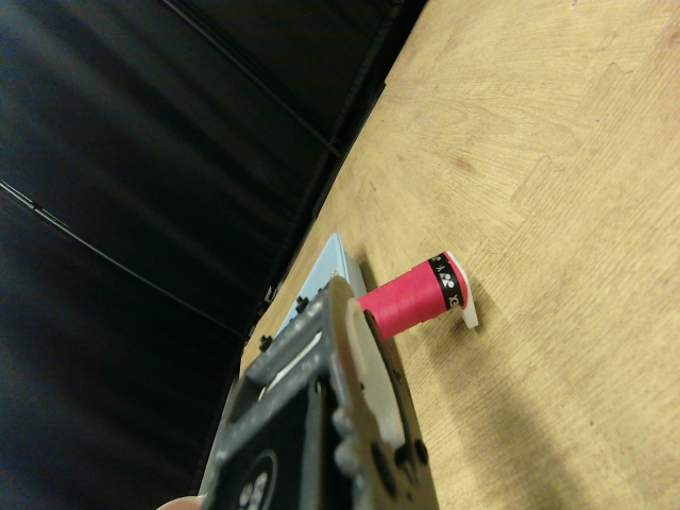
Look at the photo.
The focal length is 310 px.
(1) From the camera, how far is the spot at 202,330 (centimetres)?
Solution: Around 72.0 cm.
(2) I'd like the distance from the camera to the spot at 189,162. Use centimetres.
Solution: Around 67.3 cm.
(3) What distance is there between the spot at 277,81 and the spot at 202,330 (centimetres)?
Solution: Around 58.2 cm.
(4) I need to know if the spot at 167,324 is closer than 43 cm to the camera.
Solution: No.
